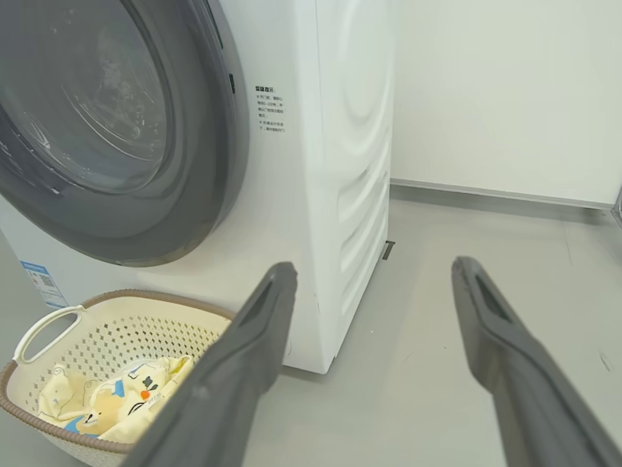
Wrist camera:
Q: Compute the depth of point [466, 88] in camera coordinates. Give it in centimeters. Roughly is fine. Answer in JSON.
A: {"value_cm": 93}
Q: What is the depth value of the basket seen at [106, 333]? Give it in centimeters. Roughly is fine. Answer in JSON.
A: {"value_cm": 70}
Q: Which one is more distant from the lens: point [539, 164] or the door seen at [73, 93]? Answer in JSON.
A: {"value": "point [539, 164]"}
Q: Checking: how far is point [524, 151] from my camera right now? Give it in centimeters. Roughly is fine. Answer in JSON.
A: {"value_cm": 96}
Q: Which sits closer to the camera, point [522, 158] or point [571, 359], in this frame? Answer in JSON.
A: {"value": "point [571, 359]"}
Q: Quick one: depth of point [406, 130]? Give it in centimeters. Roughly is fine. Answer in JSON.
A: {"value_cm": 103}
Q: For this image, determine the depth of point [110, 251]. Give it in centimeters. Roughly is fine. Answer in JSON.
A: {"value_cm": 60}
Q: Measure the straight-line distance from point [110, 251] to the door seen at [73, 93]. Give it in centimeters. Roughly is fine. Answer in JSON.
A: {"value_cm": 22}
